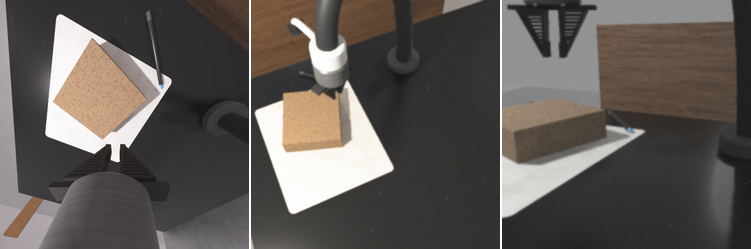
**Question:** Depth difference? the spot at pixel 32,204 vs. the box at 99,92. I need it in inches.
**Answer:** 55.8 in

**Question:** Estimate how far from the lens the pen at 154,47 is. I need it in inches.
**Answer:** 7.3 in

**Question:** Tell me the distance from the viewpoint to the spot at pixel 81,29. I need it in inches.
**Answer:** 7.2 in

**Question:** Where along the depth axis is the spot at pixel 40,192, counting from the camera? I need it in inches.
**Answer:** 18.7 in

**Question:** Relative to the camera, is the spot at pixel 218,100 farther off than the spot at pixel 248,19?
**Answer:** No

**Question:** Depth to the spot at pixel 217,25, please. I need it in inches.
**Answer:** 21.2 in

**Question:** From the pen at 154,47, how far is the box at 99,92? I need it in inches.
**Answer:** 5.4 in

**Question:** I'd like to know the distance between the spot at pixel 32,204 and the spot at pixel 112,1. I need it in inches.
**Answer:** 103.3 in

